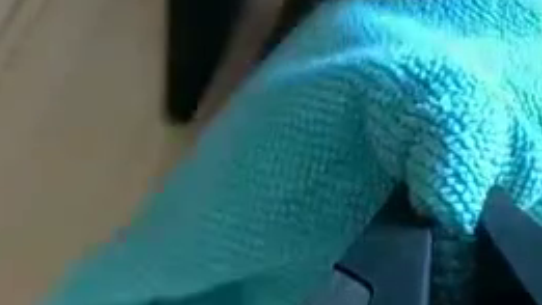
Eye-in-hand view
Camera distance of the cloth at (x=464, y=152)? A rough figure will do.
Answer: 9 centimetres
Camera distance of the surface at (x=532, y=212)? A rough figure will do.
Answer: 10 centimetres
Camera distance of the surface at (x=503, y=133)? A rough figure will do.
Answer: 9 centimetres
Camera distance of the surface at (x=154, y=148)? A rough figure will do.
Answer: 23 centimetres
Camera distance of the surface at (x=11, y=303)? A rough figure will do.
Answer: 21 centimetres
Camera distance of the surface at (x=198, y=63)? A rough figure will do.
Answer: 21 centimetres
